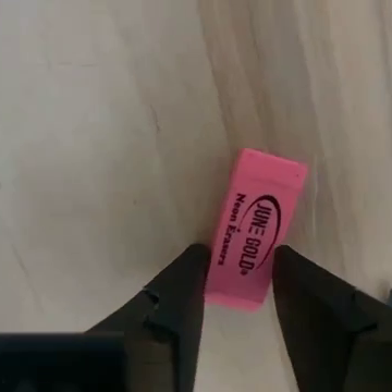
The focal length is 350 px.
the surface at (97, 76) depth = 3.3 in
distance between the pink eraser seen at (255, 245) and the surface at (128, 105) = 1.8 in
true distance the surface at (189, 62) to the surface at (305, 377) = 3.0 in
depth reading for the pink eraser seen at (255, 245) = 3.5 in
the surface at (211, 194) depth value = 3.5 in
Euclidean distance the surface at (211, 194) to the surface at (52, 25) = 2.1 in
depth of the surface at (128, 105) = 3.3 in
